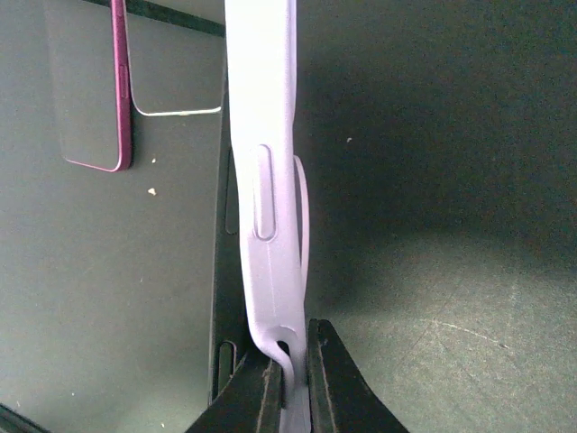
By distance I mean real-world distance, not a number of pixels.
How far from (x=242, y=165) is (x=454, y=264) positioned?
3.56 inches

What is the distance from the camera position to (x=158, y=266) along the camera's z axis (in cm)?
21.1

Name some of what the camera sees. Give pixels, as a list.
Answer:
- case [221,271]

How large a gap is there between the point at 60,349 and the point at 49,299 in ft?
0.149

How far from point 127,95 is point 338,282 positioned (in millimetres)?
152

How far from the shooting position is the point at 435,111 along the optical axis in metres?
0.117

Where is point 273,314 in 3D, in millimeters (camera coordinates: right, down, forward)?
(-2, 19, 71)

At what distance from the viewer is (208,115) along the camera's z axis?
169 millimetres

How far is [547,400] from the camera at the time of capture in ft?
0.375

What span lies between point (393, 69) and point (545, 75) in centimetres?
4.4

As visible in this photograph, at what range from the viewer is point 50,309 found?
0.998ft

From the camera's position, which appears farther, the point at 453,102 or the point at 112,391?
the point at 112,391

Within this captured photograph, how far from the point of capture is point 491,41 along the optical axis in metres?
0.105

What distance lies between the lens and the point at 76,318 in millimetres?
280

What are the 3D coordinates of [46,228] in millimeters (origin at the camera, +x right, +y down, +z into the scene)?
(-191, 9, 280)

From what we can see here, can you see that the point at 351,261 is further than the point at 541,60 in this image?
Yes

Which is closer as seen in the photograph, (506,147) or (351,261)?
(506,147)

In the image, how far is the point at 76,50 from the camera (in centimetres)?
20.5
